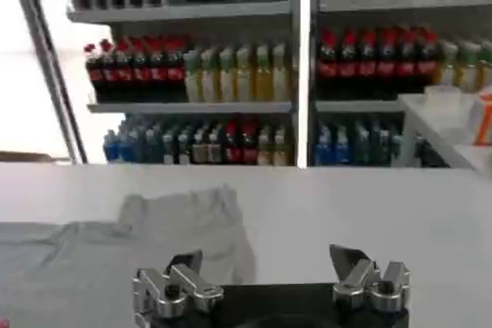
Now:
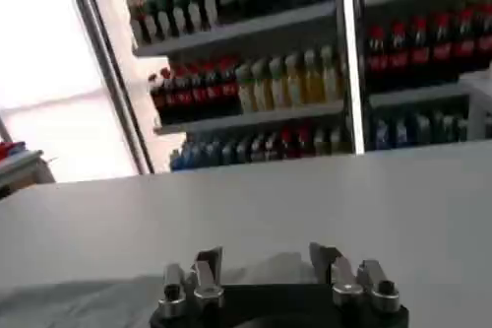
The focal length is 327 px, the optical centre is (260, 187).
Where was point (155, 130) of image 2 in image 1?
[90, 106]
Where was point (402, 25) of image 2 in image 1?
[353, 36]
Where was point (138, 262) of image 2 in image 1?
[52, 274]
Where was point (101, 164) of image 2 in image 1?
[22, 134]
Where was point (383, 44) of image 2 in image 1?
[334, 52]
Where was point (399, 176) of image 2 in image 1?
[338, 197]
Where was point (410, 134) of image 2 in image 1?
[351, 143]
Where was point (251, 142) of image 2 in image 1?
[194, 131]
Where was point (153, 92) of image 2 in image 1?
[89, 63]
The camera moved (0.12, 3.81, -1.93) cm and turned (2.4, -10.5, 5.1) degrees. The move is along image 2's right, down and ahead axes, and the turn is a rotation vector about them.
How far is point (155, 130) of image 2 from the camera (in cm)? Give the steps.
Same point in image 1: (90, 106)
Lens distortion: small
With the camera's turn undone = (90, 106) rotated by (-2.4, 10.5, -5.1) degrees = (156, 137)
Parallax in y = 137 - 130 = 7 px, too small to triangulate
Depth ≈ 156.7 cm
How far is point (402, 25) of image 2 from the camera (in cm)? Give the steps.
Same point in image 1: (353, 36)
Lens distortion: small
With the camera's turn undone = (353, 36) rotated by (-2.4, 10.5, -5.1) degrees = (405, 32)
Parallax in y = 32 - 25 = 7 px, too small to triangulate
Depth ≈ 118.7 cm
